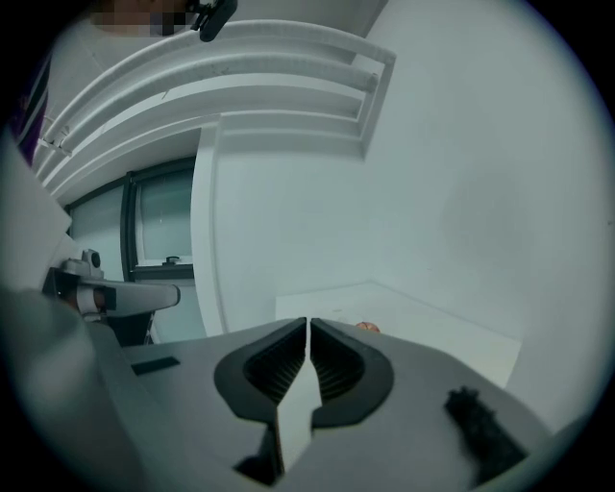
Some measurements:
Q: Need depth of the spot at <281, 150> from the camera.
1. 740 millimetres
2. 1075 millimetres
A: 1
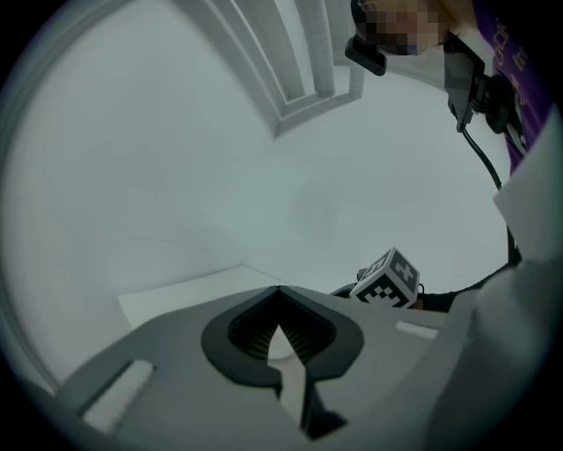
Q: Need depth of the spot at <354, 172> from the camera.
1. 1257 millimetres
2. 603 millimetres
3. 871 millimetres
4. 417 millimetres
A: 2
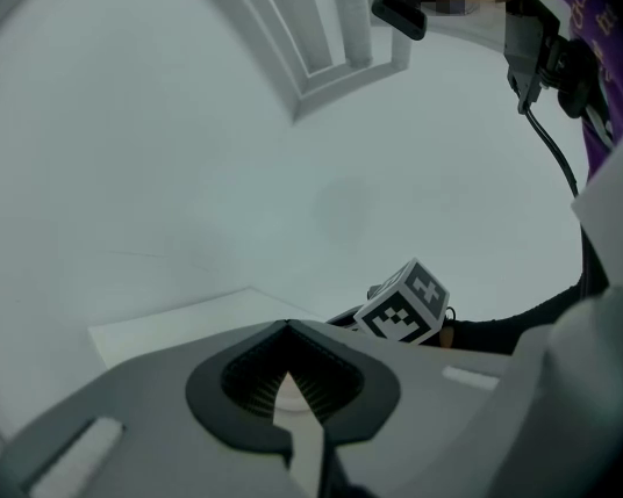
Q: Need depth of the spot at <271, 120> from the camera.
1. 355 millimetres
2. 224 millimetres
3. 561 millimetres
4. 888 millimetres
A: 3
